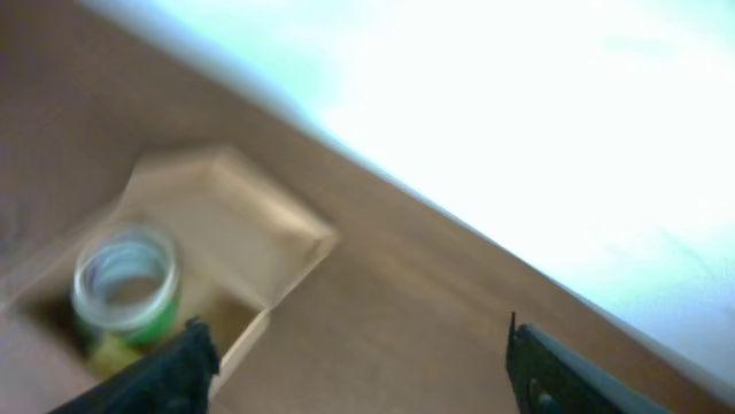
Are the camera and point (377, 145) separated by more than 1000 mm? nope
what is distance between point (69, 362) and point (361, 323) Approximately 33.3 cm.
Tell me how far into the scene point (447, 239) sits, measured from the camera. It's roughly 58.5 cm from the lens.
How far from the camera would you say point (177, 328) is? It's about 44.7 cm away.
